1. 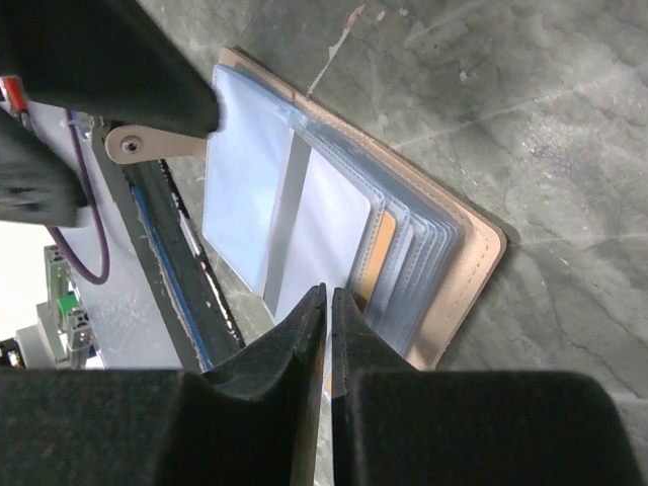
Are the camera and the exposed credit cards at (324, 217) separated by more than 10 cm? Yes
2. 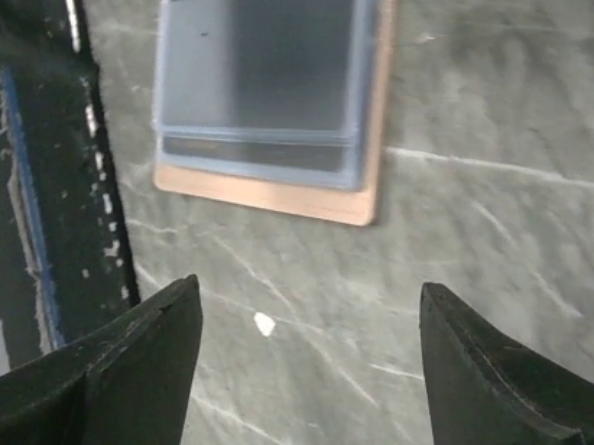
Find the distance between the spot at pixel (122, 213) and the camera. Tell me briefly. 30.2 cm.
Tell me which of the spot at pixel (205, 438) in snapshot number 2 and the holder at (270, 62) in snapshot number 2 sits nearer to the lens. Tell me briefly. The holder at (270, 62) in snapshot number 2, by the look of it.
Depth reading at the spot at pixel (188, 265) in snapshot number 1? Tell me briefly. About 31.5 cm from the camera.
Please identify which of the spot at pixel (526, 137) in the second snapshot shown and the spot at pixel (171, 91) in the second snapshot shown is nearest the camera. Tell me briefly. Looks like the spot at pixel (526, 137) in the second snapshot shown.
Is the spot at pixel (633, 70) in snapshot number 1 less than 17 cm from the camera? Yes
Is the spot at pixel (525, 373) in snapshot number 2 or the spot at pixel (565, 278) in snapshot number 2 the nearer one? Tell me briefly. Going with the spot at pixel (525, 373) in snapshot number 2.
